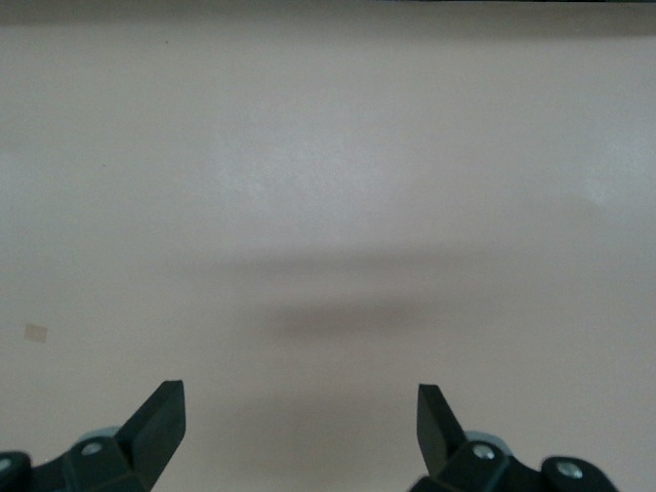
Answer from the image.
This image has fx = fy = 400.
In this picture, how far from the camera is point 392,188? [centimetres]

56 centimetres

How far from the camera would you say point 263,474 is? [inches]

23 inches

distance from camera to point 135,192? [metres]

0.55 metres

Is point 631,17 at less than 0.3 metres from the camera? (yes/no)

No

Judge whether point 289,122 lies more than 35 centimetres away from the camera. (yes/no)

Yes

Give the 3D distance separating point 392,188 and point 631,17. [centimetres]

41 centimetres

